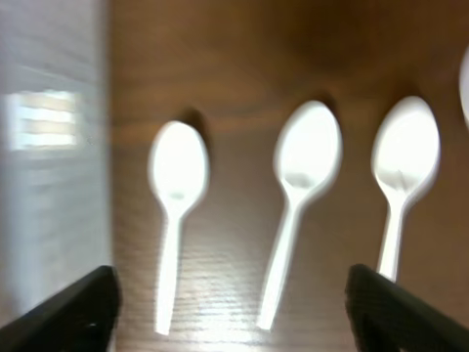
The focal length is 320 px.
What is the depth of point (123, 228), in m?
0.249
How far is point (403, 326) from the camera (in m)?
0.066
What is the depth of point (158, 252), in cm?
24.6
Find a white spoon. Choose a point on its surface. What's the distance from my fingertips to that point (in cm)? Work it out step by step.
Where the fingertips would meet: pixel (227, 291), depth ≈ 9.5 cm
White spoon: pixel (307, 156), depth ≈ 22.1 cm
Ahead = object depth − fingertip depth = 22.1 − 9.5 = 12.6 cm
Right of the fingertips ≈ 5.5 cm
Down from the fingertips ≈ -4.7 cm
Total distance = √(ahead² + right² + down²) = √(12.6² + 5.5² + (-4.7)²) = 14.5 cm
